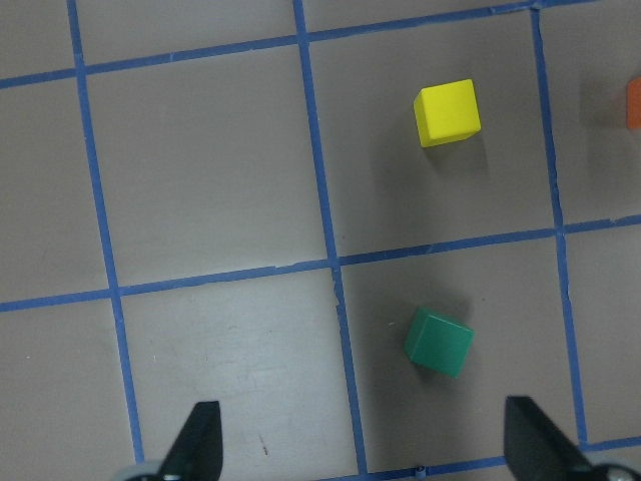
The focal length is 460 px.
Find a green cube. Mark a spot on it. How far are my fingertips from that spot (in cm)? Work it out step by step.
Where the fingertips would meet: pixel (359, 409), depth ≈ 16.0 cm
Green cube: pixel (437, 343), depth ≈ 44.6 cm
Ahead = object depth - fingertip depth = 44.6 - 16.0 = 28.6 cm
Right of the fingertips ≈ 9.7 cm
Down from the fingertips ≈ 3.9 cm
Straight-line distance = sqrt(ahead^2 + right^2 + down^2) = sqrt(28.6^2 + 9.7^2 + 3.9^2) = 30.5 cm
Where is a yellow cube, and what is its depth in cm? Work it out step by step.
Pixel: (446, 109)
Opposite edges: (416, 119), (477, 107)
Span in the image = sqrt((477 - 416)^2 + (119 - 107)^2) = 62 px
Physical span ≈ 5.8 cm
Distance from the camera = focal length * physical span / span in the image = 460 * 5.8 / 62 = 43.0 cm
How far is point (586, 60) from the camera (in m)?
0.484
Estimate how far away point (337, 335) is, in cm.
49.8
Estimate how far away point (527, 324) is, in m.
0.495
